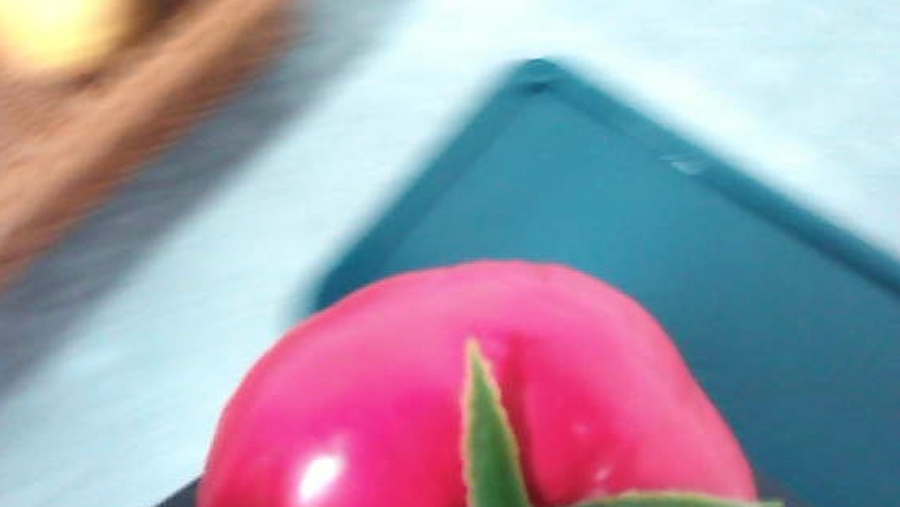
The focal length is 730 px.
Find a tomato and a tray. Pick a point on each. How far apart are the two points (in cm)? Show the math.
Tomato: pixel (343, 460), depth ≈ 7.9 cm
Tray: pixel (34, 153), depth ≈ 23.1 cm
Offset across the image ≈ 13.9 cm
Depth offset = 23.1 − 7.9 = 15.2 cm
Distance = √(offset across the image² + depth offset²) = √(13.9² + 15.2²) = 20.6 cm
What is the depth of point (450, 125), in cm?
30.4
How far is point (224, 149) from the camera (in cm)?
30.3
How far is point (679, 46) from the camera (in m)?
0.314
